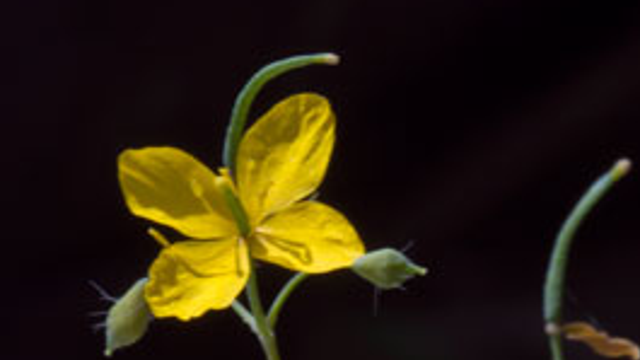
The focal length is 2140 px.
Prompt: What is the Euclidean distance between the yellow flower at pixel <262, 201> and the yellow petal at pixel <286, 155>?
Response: Between the yellow flower at pixel <262, 201> and the yellow petal at pixel <286, 155>, the distance is 0.2 inches.

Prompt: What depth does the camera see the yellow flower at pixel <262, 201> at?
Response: The z-distance from the camera to the yellow flower at pixel <262, 201> is 7.8 inches.

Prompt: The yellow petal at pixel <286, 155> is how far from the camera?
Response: The depth of the yellow petal at pixel <286, 155> is 7.7 inches.

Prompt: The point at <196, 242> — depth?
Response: In this image, the depth of the point at <196, 242> is roughly 7.6 inches.

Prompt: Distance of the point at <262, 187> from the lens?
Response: In camera coordinates, the point at <262, 187> has a depth of 7.7 inches.

